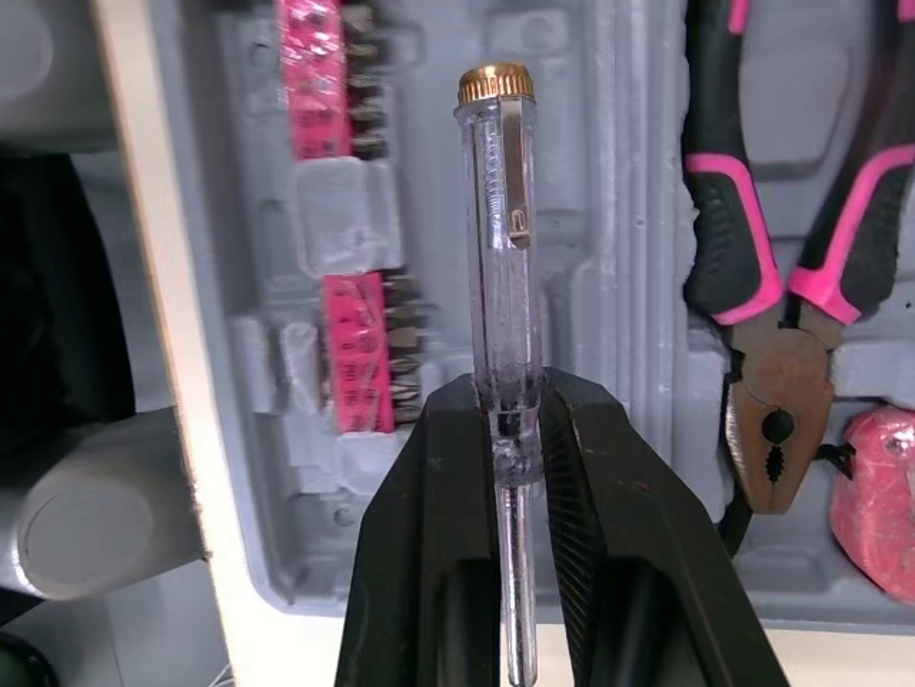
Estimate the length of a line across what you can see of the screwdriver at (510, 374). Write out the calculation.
Actual size ≈ 1.1 cm
Edges: (474, 376), (541, 374)
Size in pixels = sqrt((541 - 474)^2 + (376 - 374)^2) = 67 px
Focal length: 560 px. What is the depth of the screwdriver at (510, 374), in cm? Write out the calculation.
Distance from the camera = focal length * actual size / size in pixels = 560 * 1.1 / 67 = 9.2 cm
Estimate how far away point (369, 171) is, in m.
0.151
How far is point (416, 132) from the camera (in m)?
0.153
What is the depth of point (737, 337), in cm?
15.0
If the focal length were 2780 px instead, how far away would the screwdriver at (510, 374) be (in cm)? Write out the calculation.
Distance from the camera = focal length * actual size / size in pixels = 2780 * 1.1 / 67 = 45.6 cm
